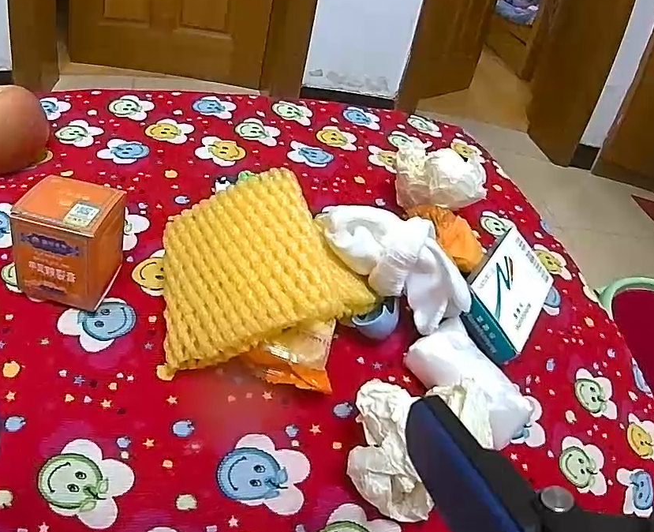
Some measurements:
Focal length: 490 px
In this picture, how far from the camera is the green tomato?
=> No green tomato in view
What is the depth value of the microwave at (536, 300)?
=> No microwave visible
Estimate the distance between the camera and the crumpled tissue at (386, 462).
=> ~17.5 centimetres
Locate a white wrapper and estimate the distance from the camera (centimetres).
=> (457, 368), 23.2 centimetres
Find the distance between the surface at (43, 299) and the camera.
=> ~21.5 centimetres
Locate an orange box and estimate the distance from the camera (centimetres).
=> (68, 240), 18.9 centimetres
